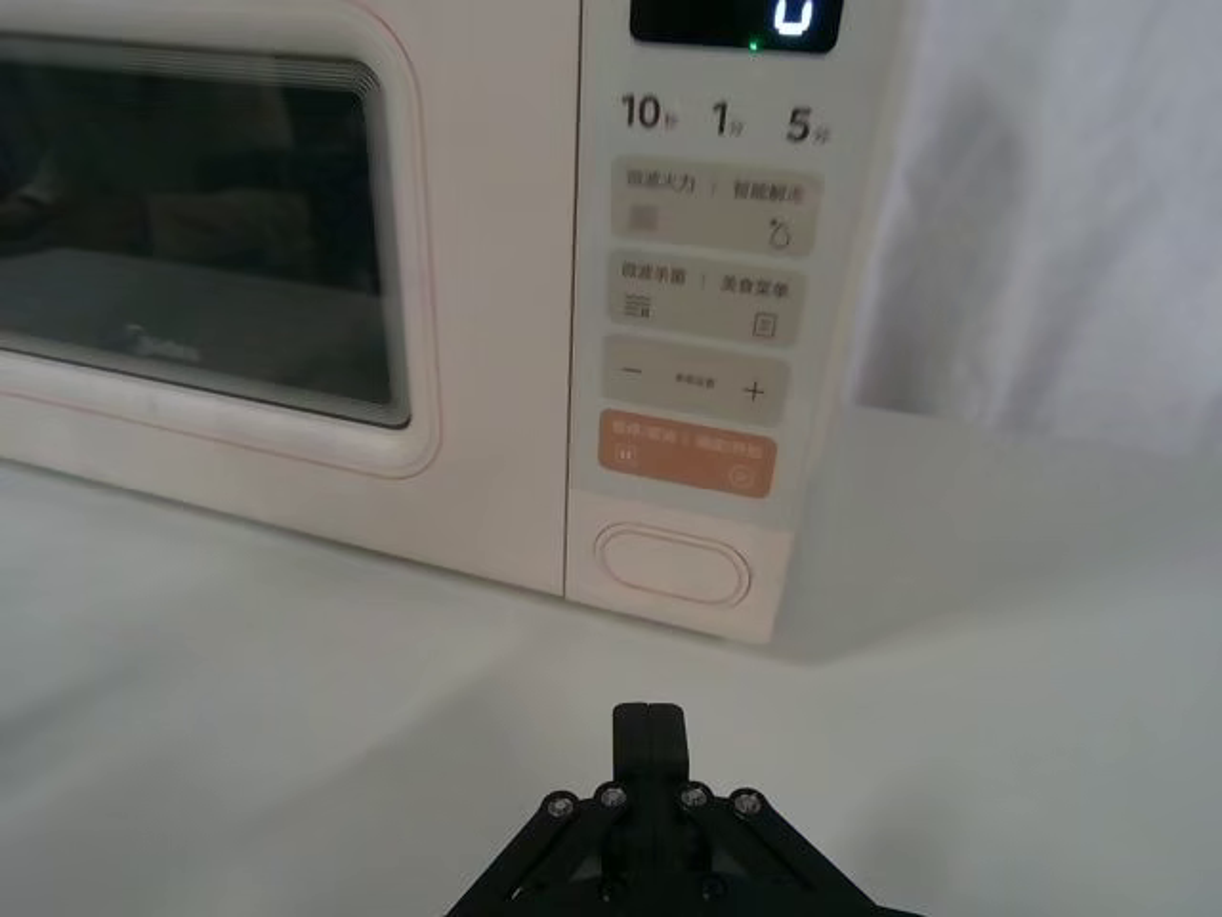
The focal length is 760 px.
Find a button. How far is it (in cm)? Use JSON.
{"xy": [673, 566], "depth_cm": 27.2}
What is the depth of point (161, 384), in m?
0.310
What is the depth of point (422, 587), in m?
0.313
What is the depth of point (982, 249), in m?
0.513
